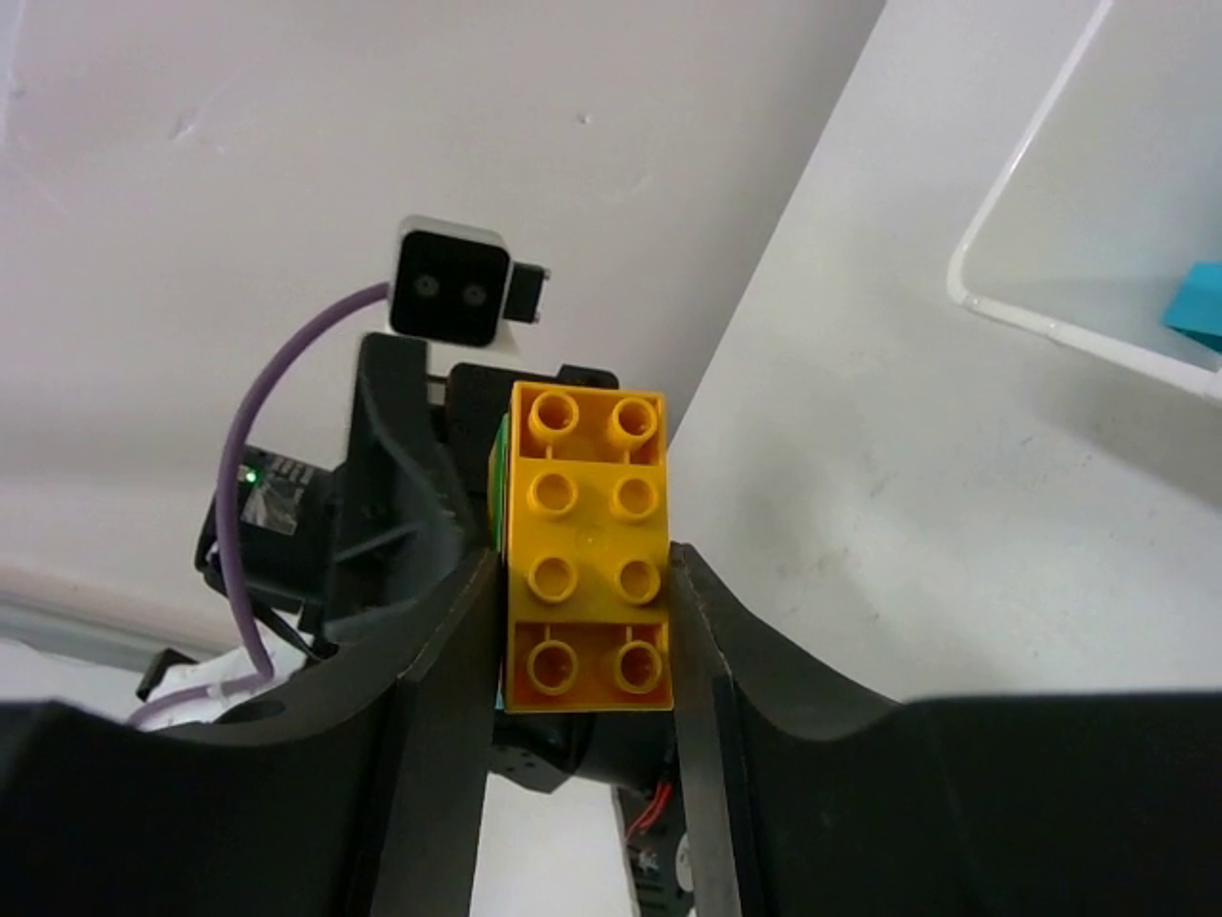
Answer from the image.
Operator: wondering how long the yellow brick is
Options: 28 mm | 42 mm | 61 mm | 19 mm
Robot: 61 mm
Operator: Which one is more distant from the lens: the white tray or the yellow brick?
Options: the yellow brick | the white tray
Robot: the white tray
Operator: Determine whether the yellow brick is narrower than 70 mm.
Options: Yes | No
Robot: Yes
